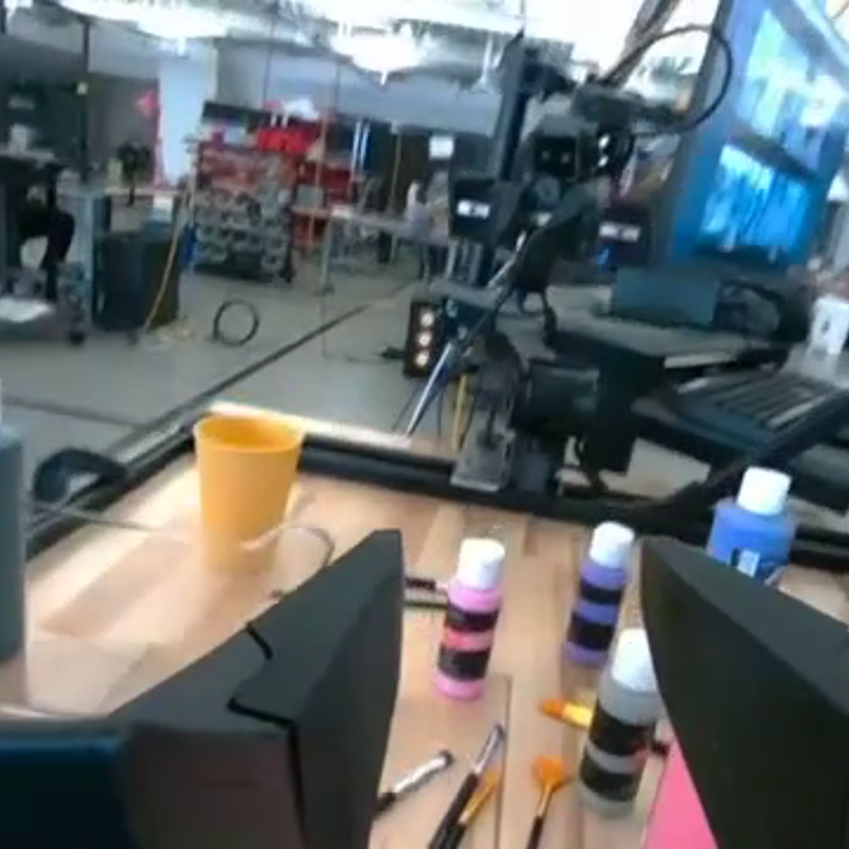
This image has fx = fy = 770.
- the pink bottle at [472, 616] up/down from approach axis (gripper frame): Down: 21 cm.
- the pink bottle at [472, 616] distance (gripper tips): 37 cm.
